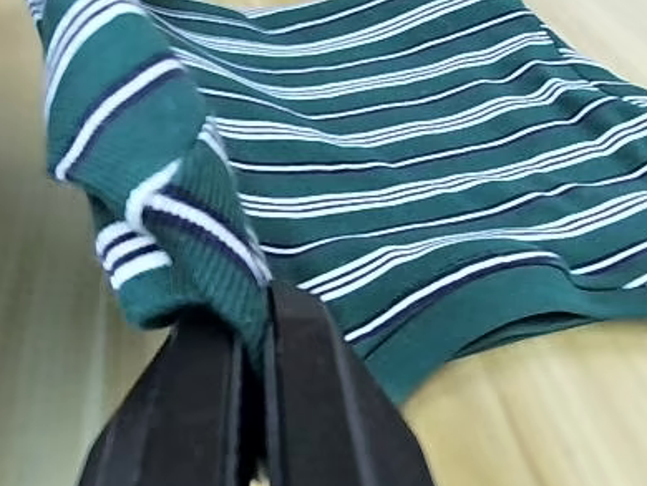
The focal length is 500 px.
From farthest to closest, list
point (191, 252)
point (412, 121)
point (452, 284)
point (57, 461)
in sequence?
point (412, 121) > point (452, 284) > point (57, 461) > point (191, 252)

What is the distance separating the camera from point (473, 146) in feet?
0.76

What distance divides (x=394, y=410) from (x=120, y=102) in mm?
66

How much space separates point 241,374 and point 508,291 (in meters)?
0.13

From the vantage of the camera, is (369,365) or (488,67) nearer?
(369,365)

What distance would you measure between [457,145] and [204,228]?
0.18m

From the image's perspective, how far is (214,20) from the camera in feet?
0.87

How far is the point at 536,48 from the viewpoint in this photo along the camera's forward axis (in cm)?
28.2

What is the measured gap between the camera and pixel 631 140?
0.782 feet

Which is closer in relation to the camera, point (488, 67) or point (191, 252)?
point (191, 252)

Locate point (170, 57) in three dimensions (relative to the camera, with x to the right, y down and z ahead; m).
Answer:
(-0.028, -0.034, 0.089)

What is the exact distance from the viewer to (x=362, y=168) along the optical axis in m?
0.21

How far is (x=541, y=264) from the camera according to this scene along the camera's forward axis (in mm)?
183

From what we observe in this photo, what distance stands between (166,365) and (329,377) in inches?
0.84

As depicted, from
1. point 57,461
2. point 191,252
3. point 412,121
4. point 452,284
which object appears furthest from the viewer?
point 412,121

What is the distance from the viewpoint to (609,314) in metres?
0.18

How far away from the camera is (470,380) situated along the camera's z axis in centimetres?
16.5

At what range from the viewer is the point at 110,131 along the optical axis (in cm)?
8.1

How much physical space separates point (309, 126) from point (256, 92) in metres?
0.03

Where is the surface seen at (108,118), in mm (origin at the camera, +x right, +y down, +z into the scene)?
(-37, -21, 82)

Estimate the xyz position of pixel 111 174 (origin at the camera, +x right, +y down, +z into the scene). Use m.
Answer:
(-0.035, -0.011, 0.079)

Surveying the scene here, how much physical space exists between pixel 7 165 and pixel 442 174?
0.592 feet

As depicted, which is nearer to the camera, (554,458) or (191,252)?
(191,252)
